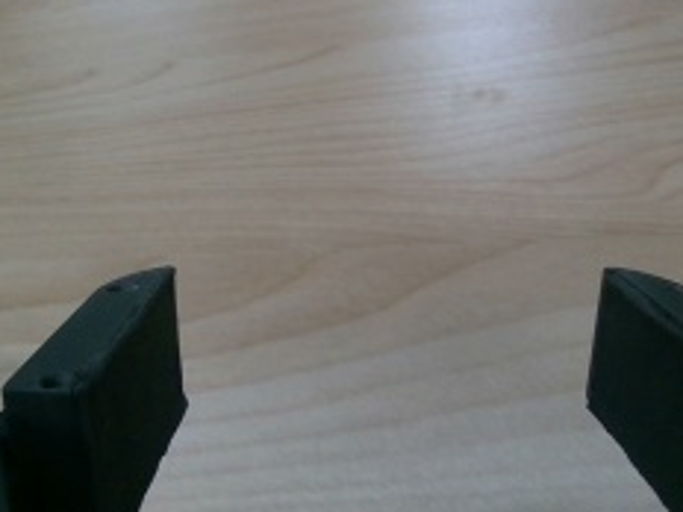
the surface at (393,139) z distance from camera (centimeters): 20.8
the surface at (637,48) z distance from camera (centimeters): 21.6
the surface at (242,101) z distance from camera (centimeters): 23.1
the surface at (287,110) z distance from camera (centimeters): 22.4
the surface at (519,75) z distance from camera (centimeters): 21.8
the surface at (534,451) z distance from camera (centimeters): 14.3
